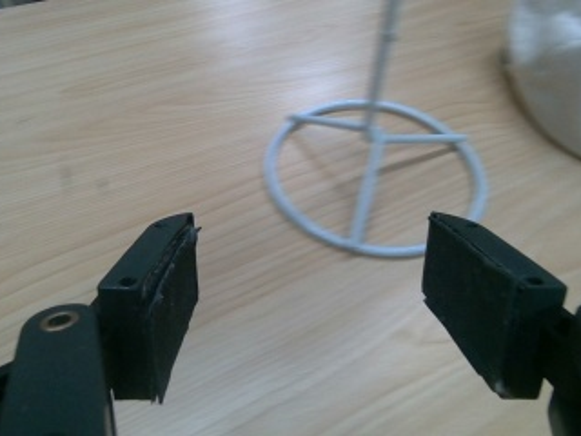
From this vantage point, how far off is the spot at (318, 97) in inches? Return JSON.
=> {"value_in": 11.9}
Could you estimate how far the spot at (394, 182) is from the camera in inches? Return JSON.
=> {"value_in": 9.8}
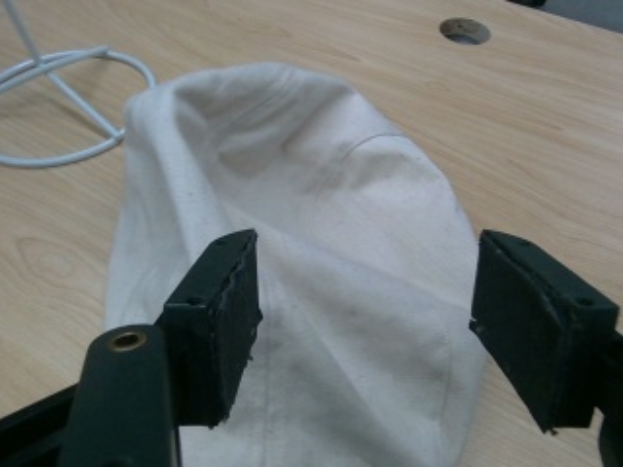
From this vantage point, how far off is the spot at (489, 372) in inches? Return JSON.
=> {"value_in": 8.1}
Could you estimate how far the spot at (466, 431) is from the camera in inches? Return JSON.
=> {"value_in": 7.2}
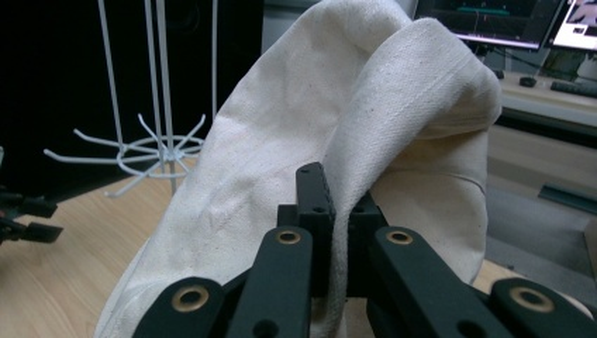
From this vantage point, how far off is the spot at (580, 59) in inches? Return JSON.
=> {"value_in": 55.0}
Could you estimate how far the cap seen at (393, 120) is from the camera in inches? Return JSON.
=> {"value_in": 3.5}
